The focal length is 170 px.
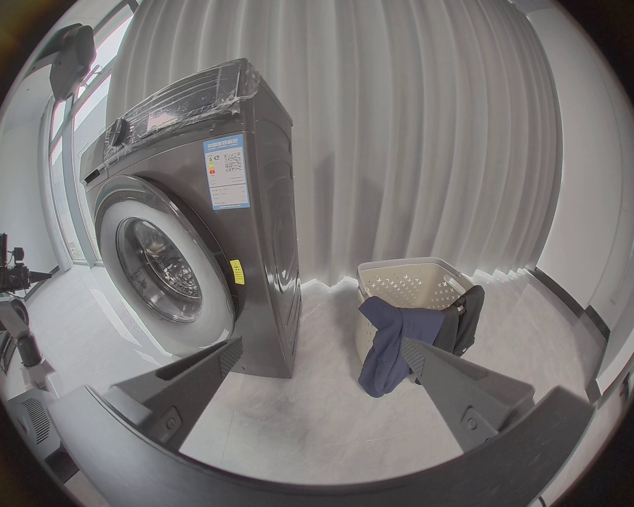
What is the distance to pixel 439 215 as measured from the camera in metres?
0.812

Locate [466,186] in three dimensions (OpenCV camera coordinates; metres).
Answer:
(0.838, -0.374, 0.745)

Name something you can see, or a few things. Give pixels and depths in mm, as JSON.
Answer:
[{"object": "basket", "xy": [408, 284], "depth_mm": 650}, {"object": "blue clothes", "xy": [389, 343], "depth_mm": 359}]

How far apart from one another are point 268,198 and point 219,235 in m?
0.113

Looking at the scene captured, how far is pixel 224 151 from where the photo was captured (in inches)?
8.34

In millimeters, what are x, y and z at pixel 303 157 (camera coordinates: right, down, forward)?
(-64, -436, 725)

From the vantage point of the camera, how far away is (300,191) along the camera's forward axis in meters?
0.786

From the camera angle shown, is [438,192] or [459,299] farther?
[438,192]

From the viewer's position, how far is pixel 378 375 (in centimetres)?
37.7

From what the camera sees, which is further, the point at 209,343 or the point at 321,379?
the point at 321,379

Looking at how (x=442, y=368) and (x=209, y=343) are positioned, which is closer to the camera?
(x=442, y=368)

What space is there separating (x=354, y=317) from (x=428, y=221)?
673 millimetres

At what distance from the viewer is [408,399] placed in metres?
0.439

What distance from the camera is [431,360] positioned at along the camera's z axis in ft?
0.236

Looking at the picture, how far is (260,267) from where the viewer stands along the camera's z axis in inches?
12.00

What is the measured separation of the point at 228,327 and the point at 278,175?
358 mm

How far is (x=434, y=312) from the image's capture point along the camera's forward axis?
0.365 meters

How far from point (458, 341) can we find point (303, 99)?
1.108 m
